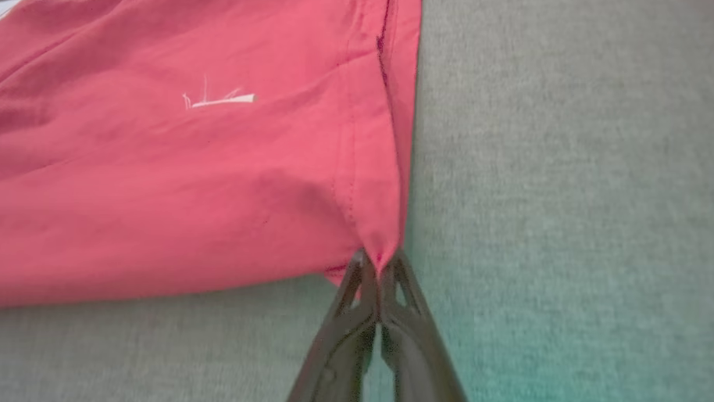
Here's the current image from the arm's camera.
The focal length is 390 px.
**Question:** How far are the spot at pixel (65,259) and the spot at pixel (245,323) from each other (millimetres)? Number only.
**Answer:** 75

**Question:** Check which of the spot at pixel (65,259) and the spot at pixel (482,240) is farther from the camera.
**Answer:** spot at pixel (65,259)

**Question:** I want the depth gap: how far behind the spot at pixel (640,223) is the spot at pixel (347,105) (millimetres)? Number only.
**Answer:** 38

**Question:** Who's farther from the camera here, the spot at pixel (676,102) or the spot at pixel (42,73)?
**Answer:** spot at pixel (42,73)

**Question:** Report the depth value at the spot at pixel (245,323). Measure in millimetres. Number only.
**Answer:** 126

